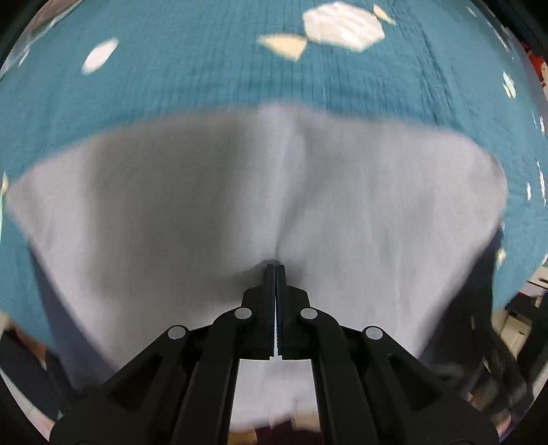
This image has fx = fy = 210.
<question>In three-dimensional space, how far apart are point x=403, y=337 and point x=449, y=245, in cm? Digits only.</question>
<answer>8.1</answer>
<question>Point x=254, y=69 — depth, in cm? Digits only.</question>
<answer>10.4</answer>
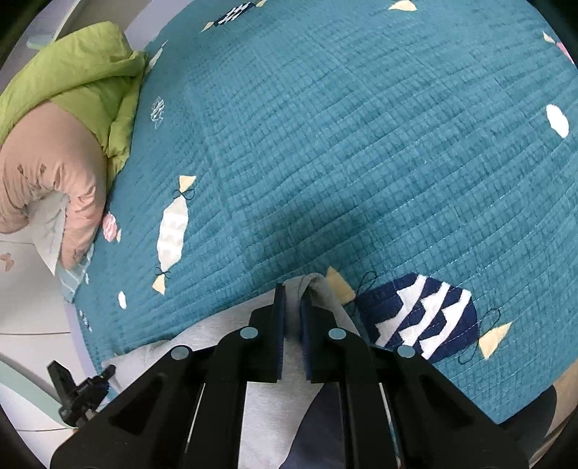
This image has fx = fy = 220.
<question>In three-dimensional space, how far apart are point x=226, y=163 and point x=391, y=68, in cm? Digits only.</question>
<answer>20.0</answer>
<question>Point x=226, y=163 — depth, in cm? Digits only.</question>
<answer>23.0</answer>
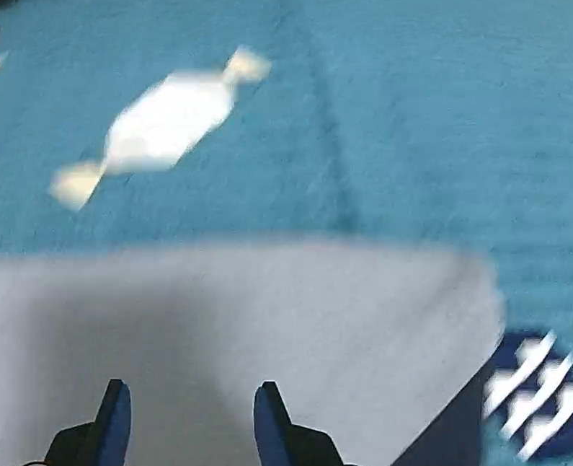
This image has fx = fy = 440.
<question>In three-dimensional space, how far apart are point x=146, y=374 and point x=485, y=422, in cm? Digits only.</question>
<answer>18.8</answer>
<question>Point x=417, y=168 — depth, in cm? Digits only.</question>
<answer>28.4</answer>
